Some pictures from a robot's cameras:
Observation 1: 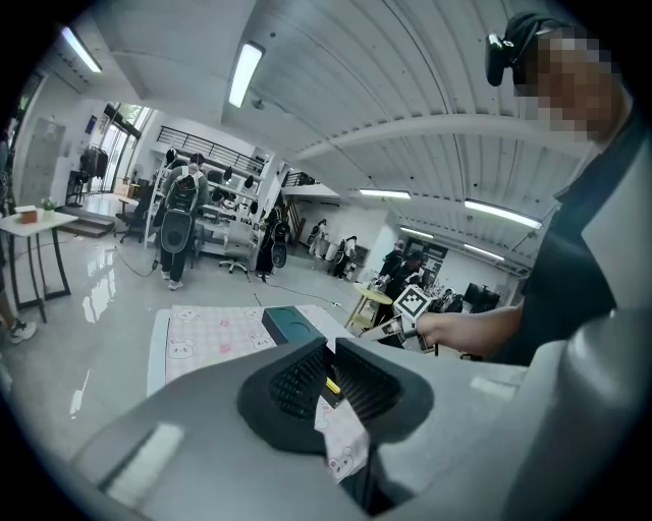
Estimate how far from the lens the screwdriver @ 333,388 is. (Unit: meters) 0.37m.
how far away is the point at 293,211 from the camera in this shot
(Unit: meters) 5.82m.
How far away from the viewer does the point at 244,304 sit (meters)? 1.87m.
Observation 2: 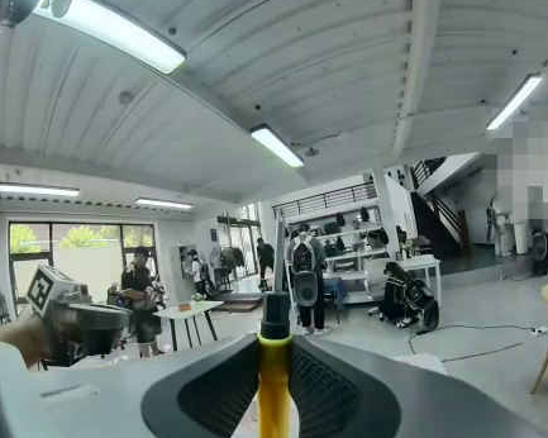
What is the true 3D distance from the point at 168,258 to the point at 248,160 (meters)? 3.54m.
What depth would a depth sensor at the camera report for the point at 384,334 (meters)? 1.96m.
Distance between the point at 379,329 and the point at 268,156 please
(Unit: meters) 3.14m.
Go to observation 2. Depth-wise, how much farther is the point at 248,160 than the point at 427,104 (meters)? 1.23m.
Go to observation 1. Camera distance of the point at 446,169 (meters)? 1.82m.
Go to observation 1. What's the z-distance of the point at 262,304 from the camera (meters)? 2.04m.
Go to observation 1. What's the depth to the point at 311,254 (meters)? 5.14m.
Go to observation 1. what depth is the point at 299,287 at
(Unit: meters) 3.15m.
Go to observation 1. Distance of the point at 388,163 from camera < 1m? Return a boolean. False
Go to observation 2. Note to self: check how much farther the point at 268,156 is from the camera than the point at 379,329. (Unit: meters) 1.10m.
